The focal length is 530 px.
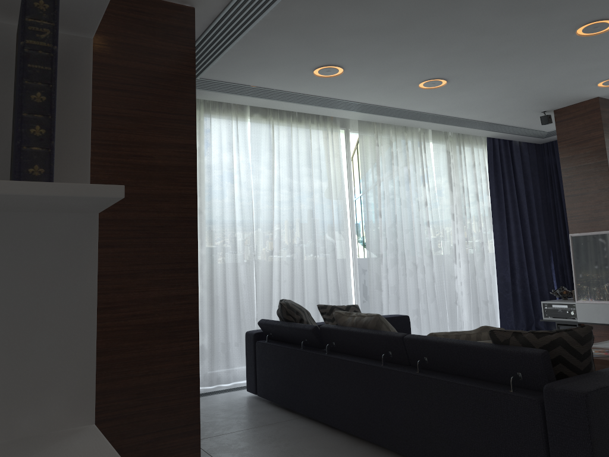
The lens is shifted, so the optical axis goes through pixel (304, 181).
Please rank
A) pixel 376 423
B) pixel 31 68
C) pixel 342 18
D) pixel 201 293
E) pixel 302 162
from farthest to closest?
pixel 302 162, pixel 201 293, pixel 342 18, pixel 376 423, pixel 31 68

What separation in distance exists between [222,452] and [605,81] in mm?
4480

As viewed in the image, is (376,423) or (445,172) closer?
(376,423)

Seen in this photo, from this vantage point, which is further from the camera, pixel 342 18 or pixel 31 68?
pixel 342 18

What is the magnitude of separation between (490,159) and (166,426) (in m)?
5.41

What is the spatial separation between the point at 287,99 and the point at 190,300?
256cm

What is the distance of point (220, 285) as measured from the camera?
475 cm

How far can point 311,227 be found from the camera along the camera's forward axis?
17.4 ft

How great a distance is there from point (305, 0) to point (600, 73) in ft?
9.89

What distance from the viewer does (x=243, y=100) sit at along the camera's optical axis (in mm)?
4922

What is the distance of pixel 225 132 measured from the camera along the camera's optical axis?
5023 mm

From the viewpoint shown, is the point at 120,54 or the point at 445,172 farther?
the point at 445,172

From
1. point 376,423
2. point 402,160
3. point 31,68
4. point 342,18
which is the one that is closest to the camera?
point 31,68

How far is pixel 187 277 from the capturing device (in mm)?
2863

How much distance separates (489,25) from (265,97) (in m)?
2.06

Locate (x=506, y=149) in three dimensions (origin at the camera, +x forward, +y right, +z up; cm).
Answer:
(703, 270, 44)

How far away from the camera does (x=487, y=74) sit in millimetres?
4529

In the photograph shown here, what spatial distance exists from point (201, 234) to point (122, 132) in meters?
2.09

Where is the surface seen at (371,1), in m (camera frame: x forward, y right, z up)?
(3.18, 0.41, 1.09)

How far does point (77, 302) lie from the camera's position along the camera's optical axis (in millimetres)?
860

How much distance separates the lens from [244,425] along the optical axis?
11.1ft

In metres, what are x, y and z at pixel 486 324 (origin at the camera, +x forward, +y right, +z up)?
(6.32, 2.19, -1.71)

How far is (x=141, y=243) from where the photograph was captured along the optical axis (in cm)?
277
